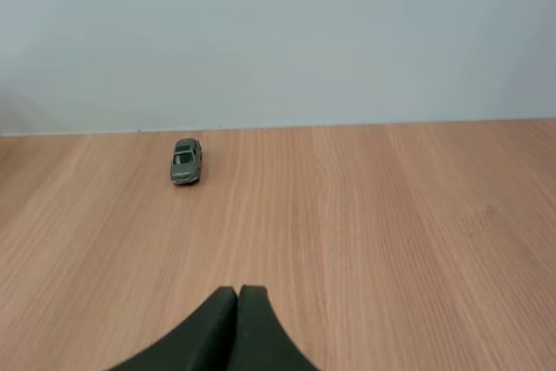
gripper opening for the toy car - 0.029 meters
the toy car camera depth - 0.403 meters
